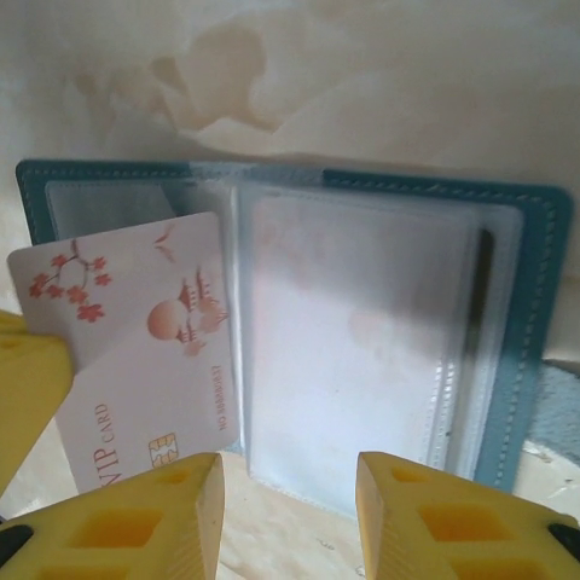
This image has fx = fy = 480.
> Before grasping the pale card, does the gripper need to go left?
Yes
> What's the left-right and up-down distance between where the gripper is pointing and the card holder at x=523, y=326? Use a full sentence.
The end effector points straight at the card holder after shifting 5.4cm to the right and 1.8cm up.
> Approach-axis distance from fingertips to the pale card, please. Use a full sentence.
In the pointing direction, the distance still to close between the jaws and the pale card is 4.2cm.
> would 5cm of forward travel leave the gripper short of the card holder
No
